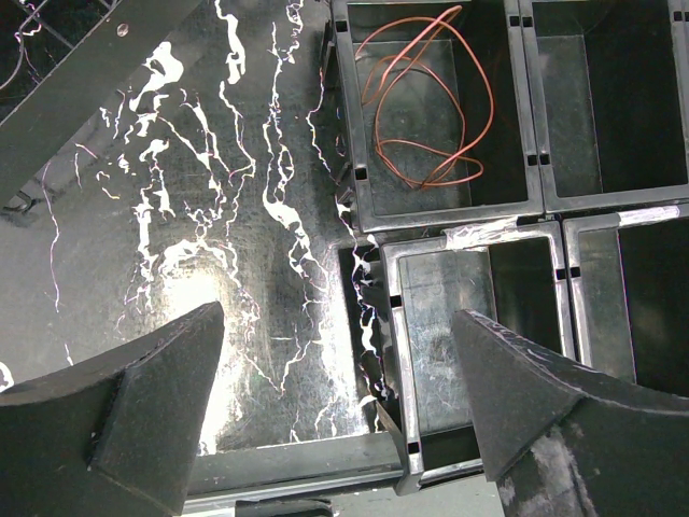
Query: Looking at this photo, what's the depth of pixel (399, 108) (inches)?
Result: I'd say 12.9in.
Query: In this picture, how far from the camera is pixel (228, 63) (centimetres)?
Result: It's 31.2cm away.
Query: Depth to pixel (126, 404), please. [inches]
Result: It's about 3.1in away.
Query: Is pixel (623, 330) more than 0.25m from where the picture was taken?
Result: yep
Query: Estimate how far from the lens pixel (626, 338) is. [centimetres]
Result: 35.7cm, roughly.
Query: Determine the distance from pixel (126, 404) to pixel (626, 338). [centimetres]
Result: About 39.8cm apart.
